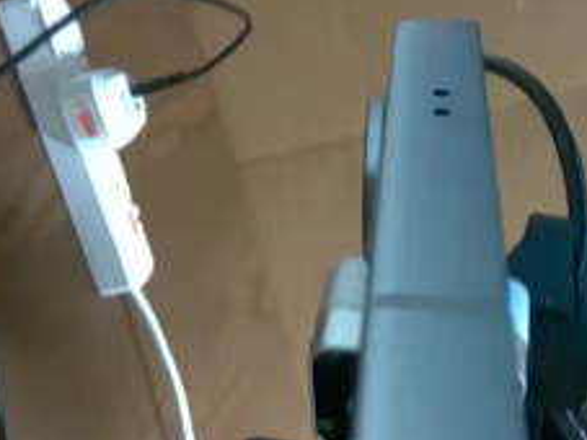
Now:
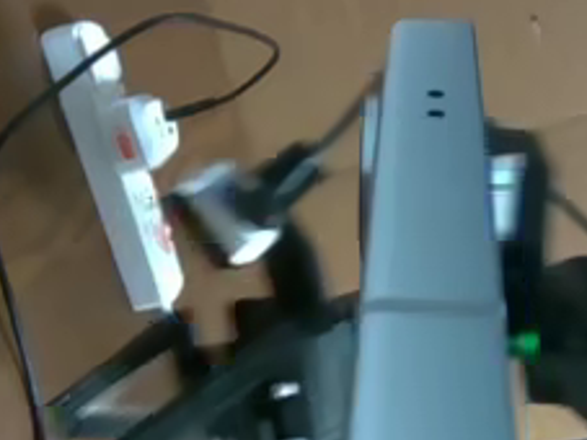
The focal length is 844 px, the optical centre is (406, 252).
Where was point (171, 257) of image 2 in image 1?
[141, 239]
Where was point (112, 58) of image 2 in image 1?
[73, 29]
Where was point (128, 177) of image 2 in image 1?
[91, 155]
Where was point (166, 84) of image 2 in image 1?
[133, 56]
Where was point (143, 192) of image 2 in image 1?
[109, 171]
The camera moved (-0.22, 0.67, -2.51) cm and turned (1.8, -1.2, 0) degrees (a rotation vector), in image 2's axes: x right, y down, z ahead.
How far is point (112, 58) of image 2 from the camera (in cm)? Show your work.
In image 1: (73, 29)
Lens distortion: small
With the camera's turn undone = (73, 29) rotated by (-1.8, 1.2, 0) degrees = (96, 59)
Parallax in x = 96 − 112 = -16 px
Pixels from centre = 96 − 406 = -310 px
Depth = (focal length × move right − pixels from centre × move ahead) ÷ parallax = (844 × (-0.22) − (-310) × (-2.51)) ÷ (-16) = (-185.68 − 778.1) ÷ (-16) = -963.78 ÷ (-16) = 60.2 cm
